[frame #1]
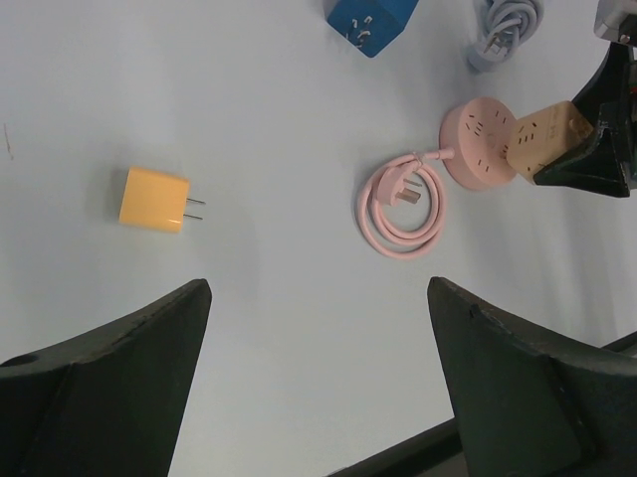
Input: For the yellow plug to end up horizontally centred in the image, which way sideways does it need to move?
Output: Right.
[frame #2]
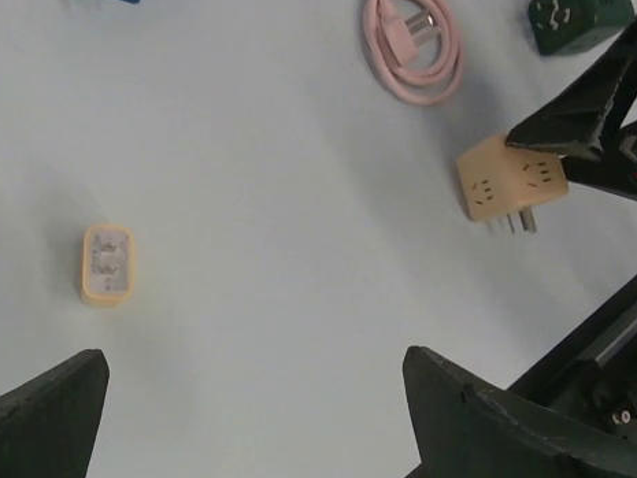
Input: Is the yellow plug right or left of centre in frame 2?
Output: Left.
